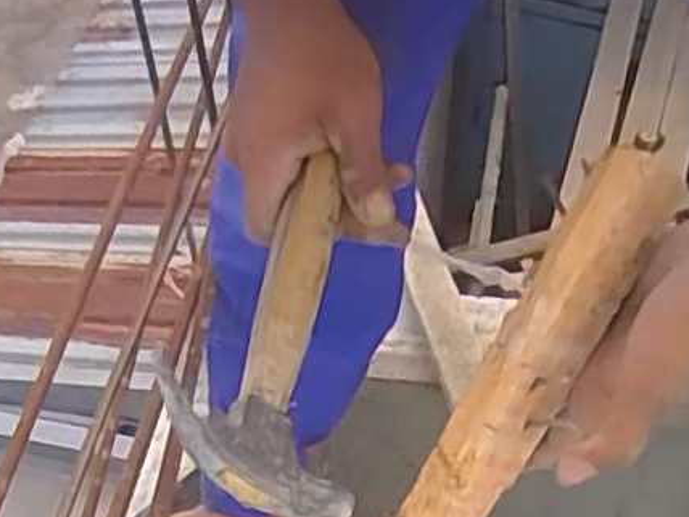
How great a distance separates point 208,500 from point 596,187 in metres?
0.532

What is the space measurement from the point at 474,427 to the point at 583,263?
0.094 meters

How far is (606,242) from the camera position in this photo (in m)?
0.458

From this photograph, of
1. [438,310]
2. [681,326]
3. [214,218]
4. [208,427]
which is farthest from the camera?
[438,310]

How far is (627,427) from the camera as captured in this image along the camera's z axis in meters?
0.427

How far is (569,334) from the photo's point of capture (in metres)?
0.467

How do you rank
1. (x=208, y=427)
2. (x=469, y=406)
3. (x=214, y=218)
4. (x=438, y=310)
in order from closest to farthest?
(x=208, y=427)
(x=469, y=406)
(x=214, y=218)
(x=438, y=310)

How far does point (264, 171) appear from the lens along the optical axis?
1.599 feet

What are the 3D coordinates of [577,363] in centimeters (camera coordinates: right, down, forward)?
(11.5, 5.3, 48.2)

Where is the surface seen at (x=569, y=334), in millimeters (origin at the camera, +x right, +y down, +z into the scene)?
(107, 37, 467)

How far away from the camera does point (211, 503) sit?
0.863m

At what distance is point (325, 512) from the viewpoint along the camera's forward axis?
399 mm

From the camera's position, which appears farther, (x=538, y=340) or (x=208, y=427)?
(x=538, y=340)

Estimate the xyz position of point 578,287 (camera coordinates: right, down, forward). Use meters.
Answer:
(0.108, 0.014, 0.456)

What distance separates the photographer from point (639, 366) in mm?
435

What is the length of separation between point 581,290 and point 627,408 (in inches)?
2.37

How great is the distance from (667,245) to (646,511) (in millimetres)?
892

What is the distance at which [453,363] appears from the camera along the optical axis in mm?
1052

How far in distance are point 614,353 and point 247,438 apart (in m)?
0.185

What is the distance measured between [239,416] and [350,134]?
16.4 cm

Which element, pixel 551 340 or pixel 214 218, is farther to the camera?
pixel 214 218

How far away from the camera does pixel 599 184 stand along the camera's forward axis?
461 mm
